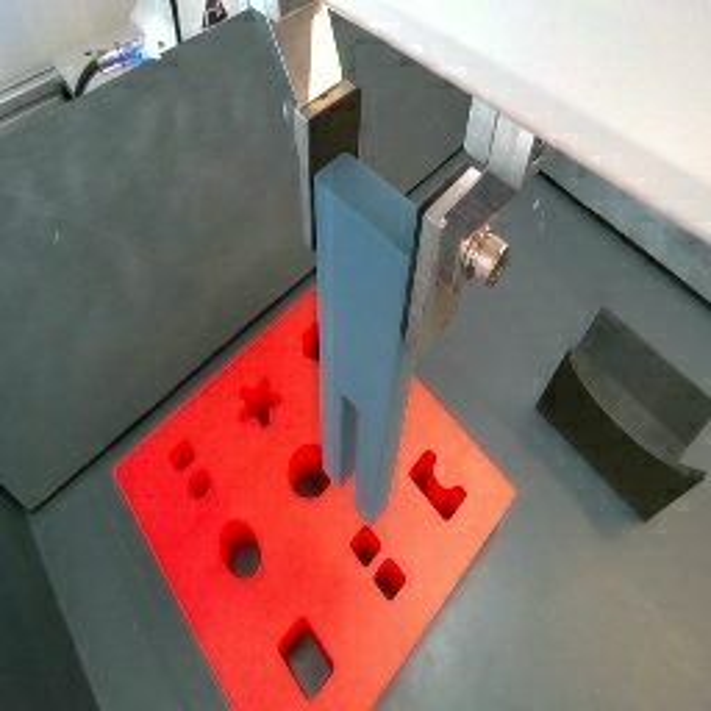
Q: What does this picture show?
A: A robot gripper holds a slotted blue piece above a red board with holes of various shapes, with a dark curved block off to the side.
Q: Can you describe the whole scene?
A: A metal gripper grasps a tall blue piece over a red board that has cut-outs such as a star, circles and squares. The board rests on a grey surface bordered by grey walls, and a dark block with a concave face sits to the right. Some metal equipment is visible at the top left.
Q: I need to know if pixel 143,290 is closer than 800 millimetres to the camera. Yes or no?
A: yes
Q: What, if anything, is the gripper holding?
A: The gripper is holding a long blue block with a slot cut into its lower end.
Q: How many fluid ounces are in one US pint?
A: There are 16 US fluid ounces in one US pint.
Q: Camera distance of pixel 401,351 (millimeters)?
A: 149 millimetres.
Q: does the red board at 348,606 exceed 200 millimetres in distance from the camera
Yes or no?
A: yes
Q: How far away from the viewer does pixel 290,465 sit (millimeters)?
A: The depth is 352 millimetres.
